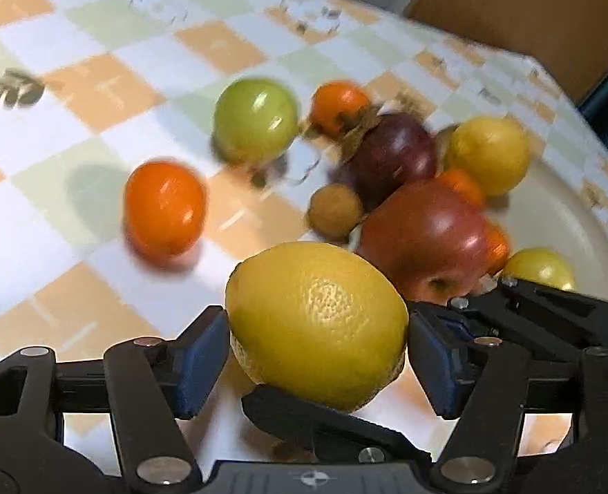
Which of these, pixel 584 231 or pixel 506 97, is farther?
pixel 506 97

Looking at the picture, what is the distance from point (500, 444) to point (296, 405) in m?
0.080

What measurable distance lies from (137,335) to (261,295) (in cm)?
7.4

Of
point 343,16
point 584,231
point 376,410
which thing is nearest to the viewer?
point 376,410

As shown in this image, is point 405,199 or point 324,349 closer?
point 324,349

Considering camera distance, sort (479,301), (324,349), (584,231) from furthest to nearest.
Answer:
(584,231), (479,301), (324,349)

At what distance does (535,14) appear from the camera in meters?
0.652

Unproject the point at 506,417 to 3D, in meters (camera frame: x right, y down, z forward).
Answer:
(0.032, 0.028, 0.075)

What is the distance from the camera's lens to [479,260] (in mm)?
234

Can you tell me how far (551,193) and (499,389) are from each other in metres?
0.362

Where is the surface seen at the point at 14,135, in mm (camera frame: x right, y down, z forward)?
(-142, -51, 220)

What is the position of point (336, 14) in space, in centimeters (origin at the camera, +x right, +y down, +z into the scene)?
(3.1, -22.4, 46.7)

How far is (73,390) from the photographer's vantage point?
92mm

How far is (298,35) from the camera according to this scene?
1.333ft

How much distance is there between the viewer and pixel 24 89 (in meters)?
0.239

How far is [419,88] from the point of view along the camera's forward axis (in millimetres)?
443

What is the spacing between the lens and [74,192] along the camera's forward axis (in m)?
0.219

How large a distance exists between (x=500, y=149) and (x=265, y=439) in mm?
243

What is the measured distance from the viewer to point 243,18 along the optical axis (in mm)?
383

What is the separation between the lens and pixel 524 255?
279mm

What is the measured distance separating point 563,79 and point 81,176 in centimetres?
74.1

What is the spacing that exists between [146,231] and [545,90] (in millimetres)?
621
